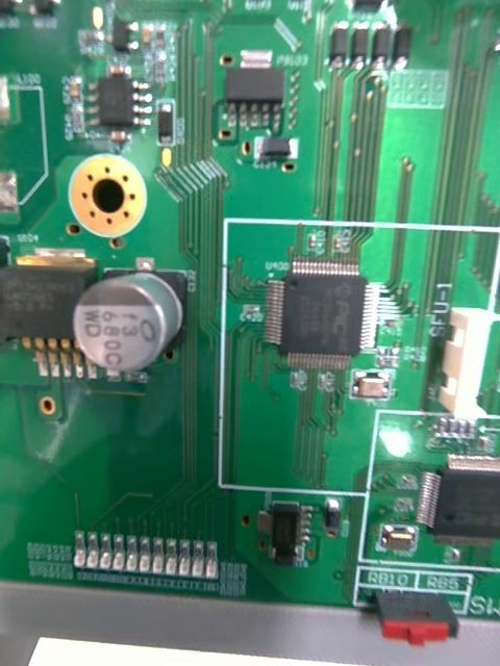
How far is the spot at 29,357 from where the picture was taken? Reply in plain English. It's 2.1 in away.
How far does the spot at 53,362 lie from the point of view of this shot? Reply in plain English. About 2.1 in from the camera.
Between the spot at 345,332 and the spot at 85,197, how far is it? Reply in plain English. approx 1.4 in
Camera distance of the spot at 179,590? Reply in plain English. It's about 2.4 in away.
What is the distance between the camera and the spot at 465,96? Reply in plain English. It's 1.7 in away.
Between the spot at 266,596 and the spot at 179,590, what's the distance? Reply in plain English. 0.5 in or so.
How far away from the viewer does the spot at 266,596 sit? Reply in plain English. Roughly 2.4 in from the viewpoint.
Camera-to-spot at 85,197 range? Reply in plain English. About 2.0 in from the camera.
